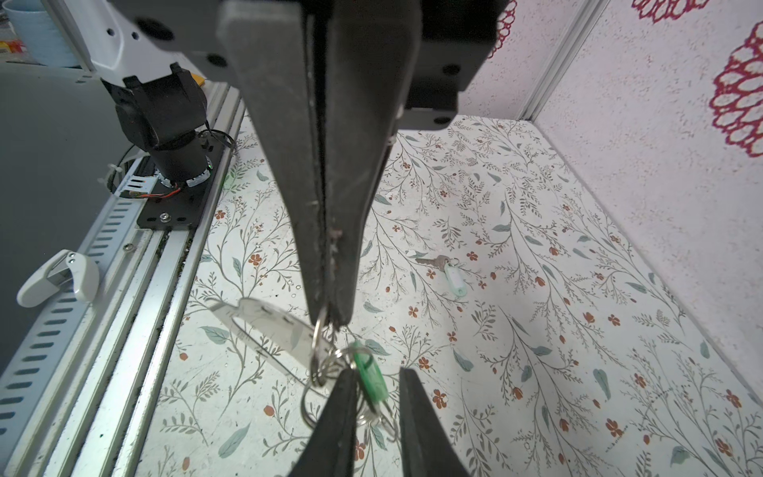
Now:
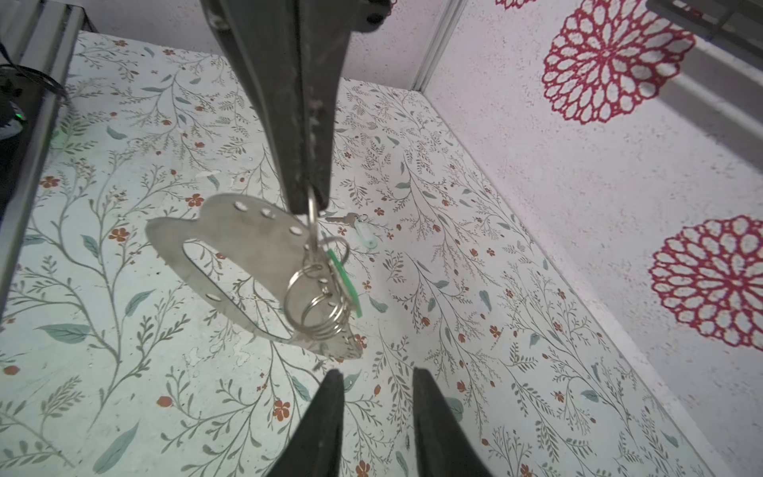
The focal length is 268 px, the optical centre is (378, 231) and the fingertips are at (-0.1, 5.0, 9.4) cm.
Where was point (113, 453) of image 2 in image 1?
[231, 444]
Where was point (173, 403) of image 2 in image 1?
[274, 414]
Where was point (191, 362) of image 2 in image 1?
[291, 380]
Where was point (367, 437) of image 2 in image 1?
out of view
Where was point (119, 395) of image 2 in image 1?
[240, 395]
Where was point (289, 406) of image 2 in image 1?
[364, 448]
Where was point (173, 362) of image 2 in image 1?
[278, 377]
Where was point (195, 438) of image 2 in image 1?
[287, 452]
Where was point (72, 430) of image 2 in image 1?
[210, 415]
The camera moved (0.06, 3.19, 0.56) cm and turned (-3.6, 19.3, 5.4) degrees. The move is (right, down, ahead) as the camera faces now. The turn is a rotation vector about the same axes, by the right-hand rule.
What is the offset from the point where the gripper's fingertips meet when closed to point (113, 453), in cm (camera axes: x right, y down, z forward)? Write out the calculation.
Same point in image 1: (231, 444)
Lens distortion: small
Corrected for the turn = (231, 444) rotated by (3.6, -19.3, -5.4) degrees = (123, 491)
Shift in y = 491 − 453 = 38 px
Pixels from centre = 491 − 231 = 260 px
Depth = (focal length × move down − pixels from centre × move ahead) / shift = (268 × 3.19 − 260 × 0.56) / 38 = (854.92 − 145.6) / 38 = 709.32 / 38 = 18.7 cm
Right of the camera ≈ -18.6 cm
Down from the camera ≈ 14.6 cm
From the fingertips = (right, down, depth) − fingertips = (-18.6, 14.6, 18.7) − (-0.1, 5.0, 9.4) = (-18.5, 9.6, 9.3) cm
Would the fingertips close on that exact spot? no
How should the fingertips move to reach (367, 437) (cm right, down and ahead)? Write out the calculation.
Same point in image 1: out of view, so can't triangulate
Estimated depth ≈ 25.1 cm
Right of the camera ≈ -1.1 cm
Down from the camera ≈ 18.2 cm
From the fingertips = (right, down, depth) − fingertips = (-1.1, 18.2, 25.1) − (-0.1, 5.0, 9.4) = (-1.0, 13.2, 15.7) cm
Would the fingertips close on that exact spot? no
